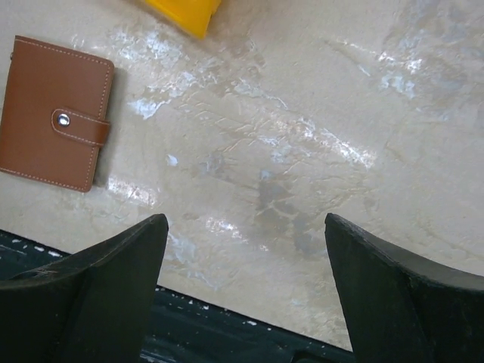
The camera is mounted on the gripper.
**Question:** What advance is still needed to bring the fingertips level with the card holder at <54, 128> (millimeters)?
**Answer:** 94 millimeters

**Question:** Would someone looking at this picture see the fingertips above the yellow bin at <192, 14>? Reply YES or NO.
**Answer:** NO

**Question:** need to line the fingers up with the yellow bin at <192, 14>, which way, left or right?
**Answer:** Left

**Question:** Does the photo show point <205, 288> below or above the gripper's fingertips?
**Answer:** Below

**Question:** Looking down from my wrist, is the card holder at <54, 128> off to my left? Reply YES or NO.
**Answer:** YES

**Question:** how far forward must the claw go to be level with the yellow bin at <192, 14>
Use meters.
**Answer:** 0.125 meters

